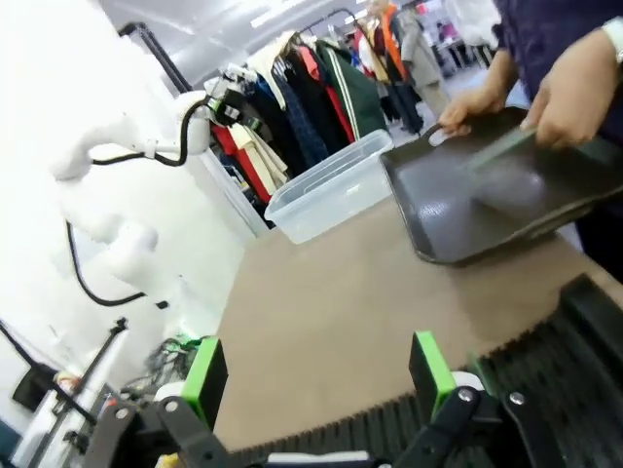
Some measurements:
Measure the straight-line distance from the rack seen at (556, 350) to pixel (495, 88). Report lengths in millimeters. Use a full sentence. The distance from the rack seen at (556, 350) to pixel (495, 88) is 482 millimeters.
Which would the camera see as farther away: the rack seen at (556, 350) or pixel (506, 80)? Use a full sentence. Between the rack seen at (556, 350) and pixel (506, 80), the one lying at greater depth is pixel (506, 80).
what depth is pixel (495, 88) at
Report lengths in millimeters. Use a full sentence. The camera is separated from pixel (495, 88) by 528 millimeters.
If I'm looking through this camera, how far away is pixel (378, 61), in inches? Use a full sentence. Relative to the camera, pixel (378, 61) sits at a depth of 134.8 inches.
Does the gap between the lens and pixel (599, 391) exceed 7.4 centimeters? Yep
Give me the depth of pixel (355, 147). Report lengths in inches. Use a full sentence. Seen from the camera, pixel (355, 147) lies at a depth of 34.1 inches.
